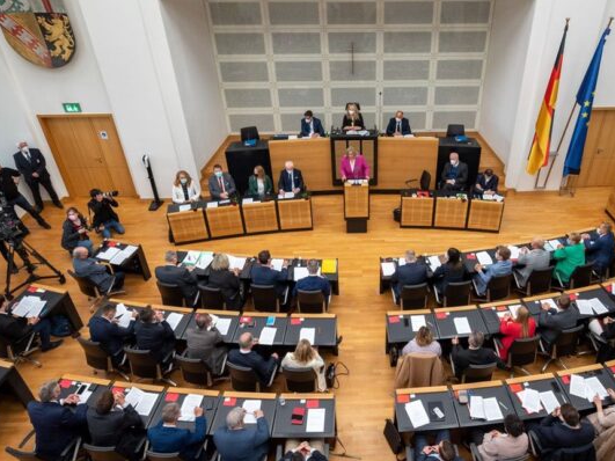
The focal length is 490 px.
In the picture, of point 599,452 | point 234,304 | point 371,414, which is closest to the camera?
point 599,452

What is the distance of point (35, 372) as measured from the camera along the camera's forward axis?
26.1 ft

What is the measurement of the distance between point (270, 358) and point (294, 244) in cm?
394

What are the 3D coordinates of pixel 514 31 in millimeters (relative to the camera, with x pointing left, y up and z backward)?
(-4863, 4666, -10873)

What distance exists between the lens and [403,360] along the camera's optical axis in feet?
19.9

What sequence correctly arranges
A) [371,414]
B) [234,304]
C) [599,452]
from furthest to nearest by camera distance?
[234,304]
[371,414]
[599,452]

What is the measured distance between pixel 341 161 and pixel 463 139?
9.86 ft

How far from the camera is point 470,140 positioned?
36.9 ft

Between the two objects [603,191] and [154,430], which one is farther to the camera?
[603,191]

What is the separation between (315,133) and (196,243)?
12.5 ft

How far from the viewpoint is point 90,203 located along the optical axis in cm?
1067

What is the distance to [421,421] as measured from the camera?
5.43m

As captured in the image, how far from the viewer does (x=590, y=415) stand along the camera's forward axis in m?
5.44

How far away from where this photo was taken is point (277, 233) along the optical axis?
10.8 m

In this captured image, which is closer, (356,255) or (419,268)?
(419,268)

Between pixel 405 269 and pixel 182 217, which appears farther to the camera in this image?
pixel 182 217

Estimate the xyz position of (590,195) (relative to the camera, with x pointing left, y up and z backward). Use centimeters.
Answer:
(-701, 88, -1126)

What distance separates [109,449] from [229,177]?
6.50 metres

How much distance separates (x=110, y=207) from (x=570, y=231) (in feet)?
33.2

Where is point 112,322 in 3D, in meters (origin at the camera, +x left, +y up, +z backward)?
(2.65, -1.27, -7.12)

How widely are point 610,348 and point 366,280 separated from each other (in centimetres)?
424

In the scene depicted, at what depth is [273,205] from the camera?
10.5 metres

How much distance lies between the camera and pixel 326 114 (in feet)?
46.1
